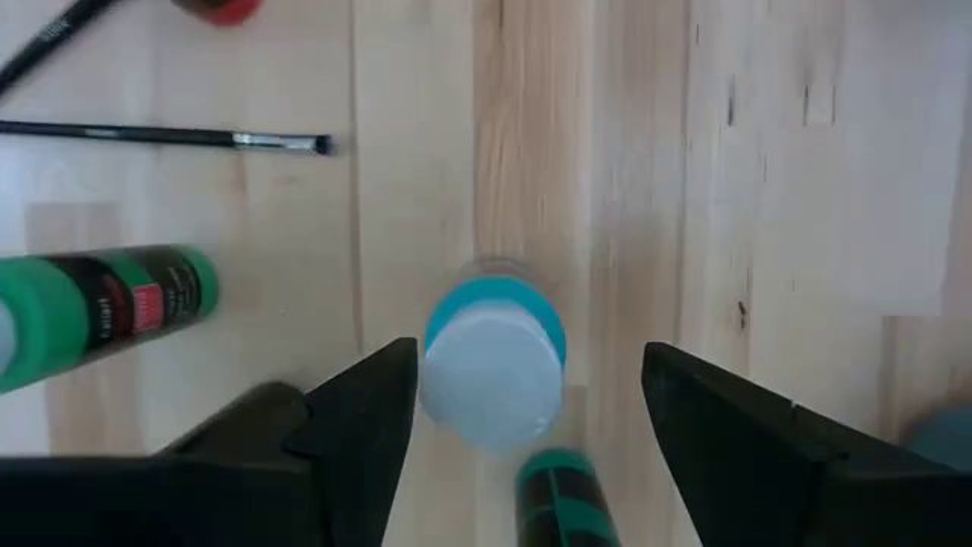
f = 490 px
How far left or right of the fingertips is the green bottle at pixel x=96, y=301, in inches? left: 4.7 inches
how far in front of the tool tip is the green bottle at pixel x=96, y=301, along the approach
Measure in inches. ~1.1 inches
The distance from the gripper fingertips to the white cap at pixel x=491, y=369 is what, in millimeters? ~24 millimeters
